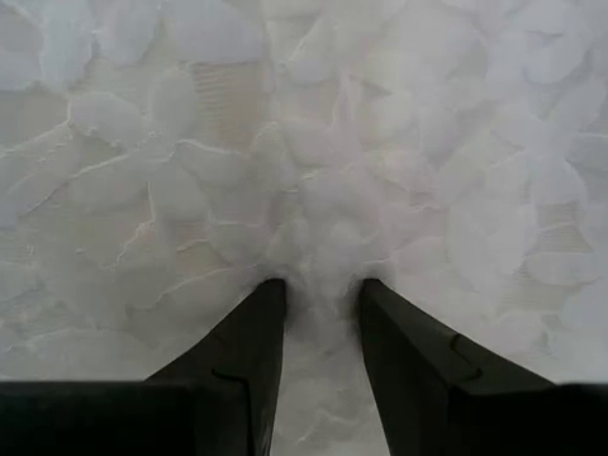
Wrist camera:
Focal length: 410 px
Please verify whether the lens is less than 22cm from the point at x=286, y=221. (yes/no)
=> Yes.
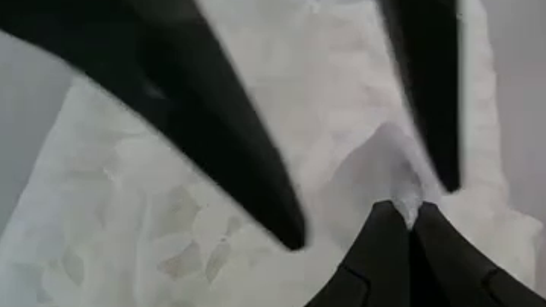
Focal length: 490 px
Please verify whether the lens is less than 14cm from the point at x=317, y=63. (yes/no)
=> No.
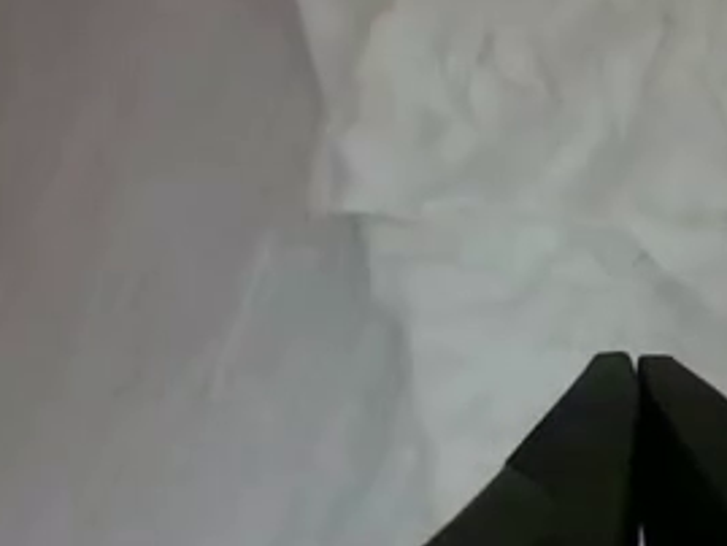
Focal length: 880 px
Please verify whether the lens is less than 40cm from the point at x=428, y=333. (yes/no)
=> Yes.
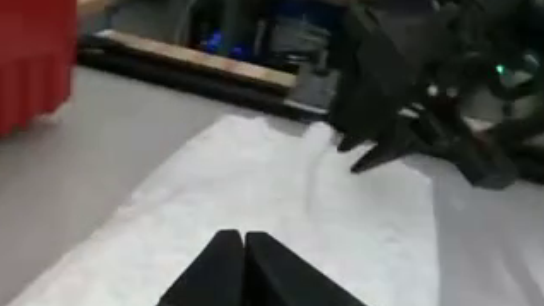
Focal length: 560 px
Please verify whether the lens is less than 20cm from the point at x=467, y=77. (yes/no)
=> No.
